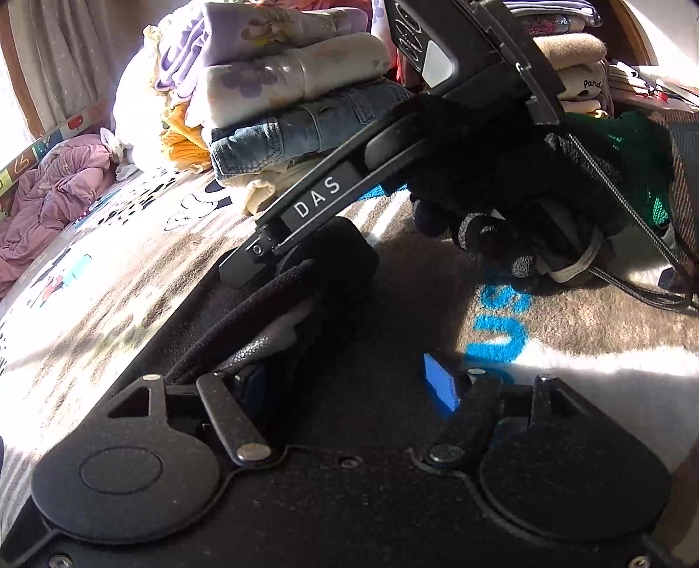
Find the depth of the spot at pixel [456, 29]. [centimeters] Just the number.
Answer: 9.2
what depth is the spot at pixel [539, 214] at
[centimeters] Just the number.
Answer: 14.3
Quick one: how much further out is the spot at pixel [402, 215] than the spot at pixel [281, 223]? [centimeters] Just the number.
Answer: 12.1
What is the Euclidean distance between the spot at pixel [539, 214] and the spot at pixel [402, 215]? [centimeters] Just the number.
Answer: 12.0
